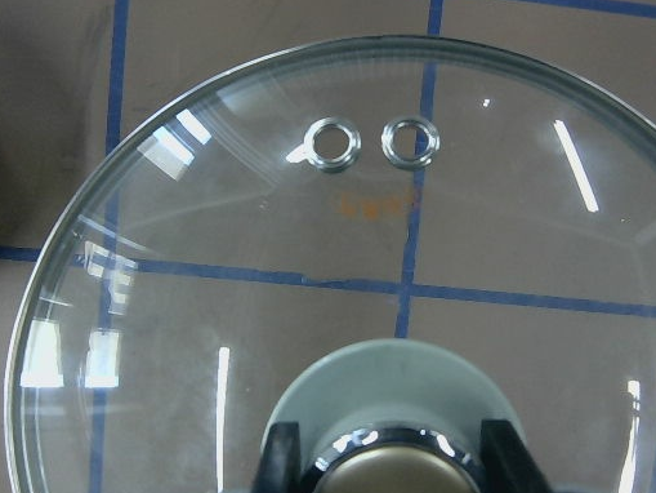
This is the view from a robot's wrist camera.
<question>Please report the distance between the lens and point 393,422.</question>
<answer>0.146 m.</answer>
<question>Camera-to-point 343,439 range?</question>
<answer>0.139 m.</answer>
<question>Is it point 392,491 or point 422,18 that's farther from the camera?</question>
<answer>Point 422,18.</answer>
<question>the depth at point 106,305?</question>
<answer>0.220 m.</answer>
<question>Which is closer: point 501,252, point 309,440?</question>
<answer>Point 309,440.</answer>
